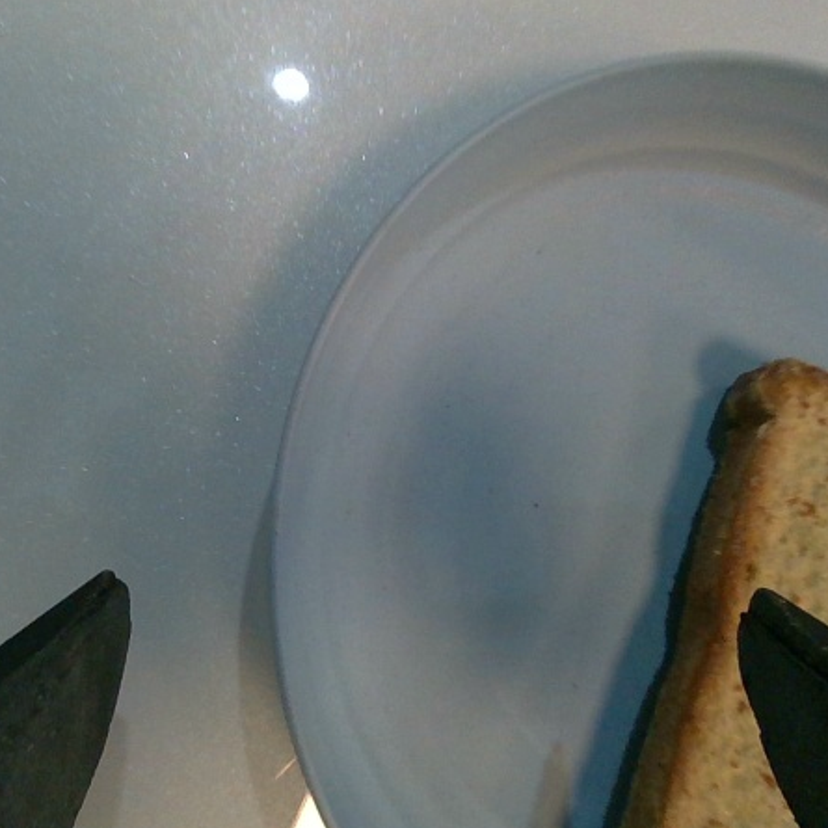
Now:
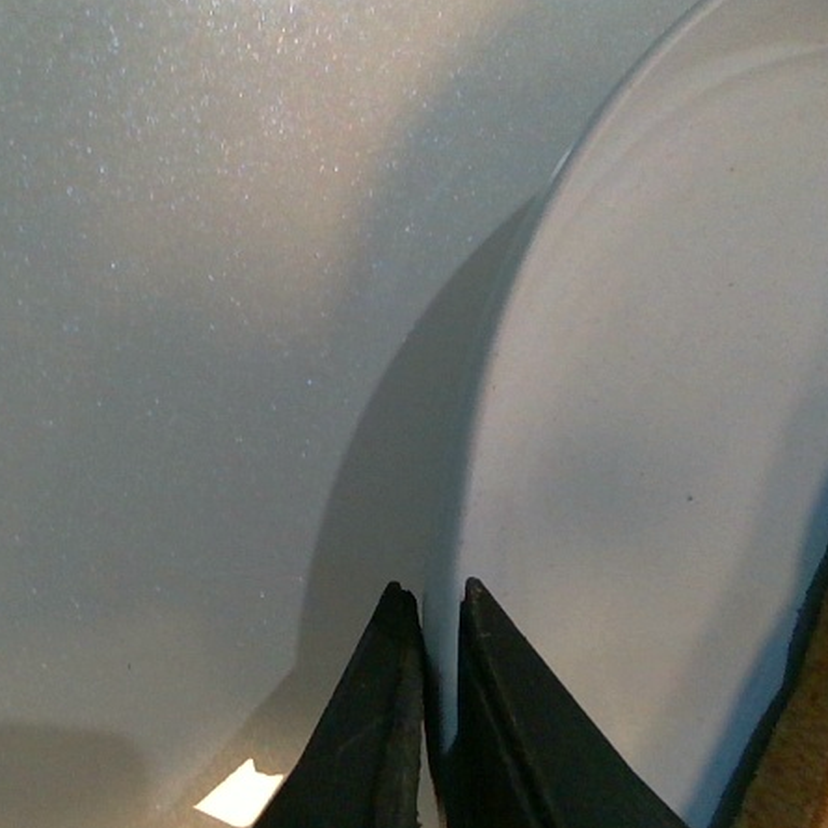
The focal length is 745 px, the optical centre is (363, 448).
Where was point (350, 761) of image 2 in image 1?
on the gripper
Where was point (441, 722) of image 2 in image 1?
on the gripper
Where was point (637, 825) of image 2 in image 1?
on the gripper
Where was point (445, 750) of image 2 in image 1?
on the gripper
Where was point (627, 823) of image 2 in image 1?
on the gripper
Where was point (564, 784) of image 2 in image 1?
on the gripper
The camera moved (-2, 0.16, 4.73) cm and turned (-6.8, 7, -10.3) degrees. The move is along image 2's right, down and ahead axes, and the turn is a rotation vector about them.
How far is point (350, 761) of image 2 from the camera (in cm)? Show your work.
In image 1: it moves with the camera, so can't triangulate
Depth ≈ 6.8 cm
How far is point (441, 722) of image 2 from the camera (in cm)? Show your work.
In image 1: it moves with the camera, so can't triangulate
Depth ≈ 8.3 cm
